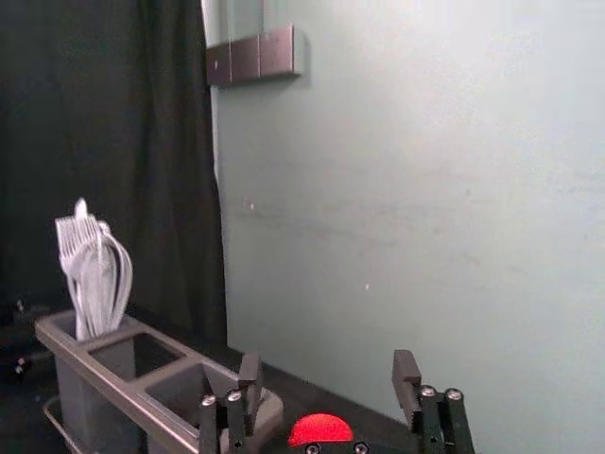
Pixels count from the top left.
Find the distance between the surface at <552, 335> and the camera. Report lengths in centimetres. Digits only.

58.0

Find the distance between the surface at <21, 150> and the camera. Report lengths in centimetres. Digits only.

73.7

Find the distance between the surface at <495, 236> and the camera. Report lengths in centimetres. Digits only.

60.7

Find the distance between the surface at <345, 188> and the camera. Report lengths in centimetres. Digits only.

75.7

